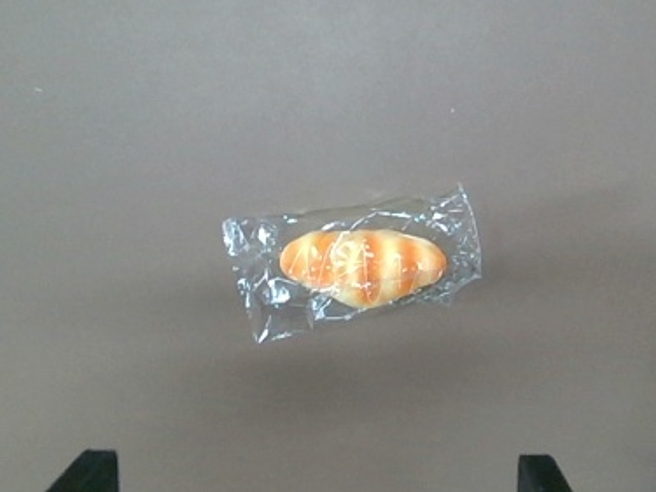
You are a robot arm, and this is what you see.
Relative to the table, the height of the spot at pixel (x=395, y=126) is 0.0 centimeters.
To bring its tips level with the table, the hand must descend 39.9 centimeters.
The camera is 55.5 centimeters above the table.
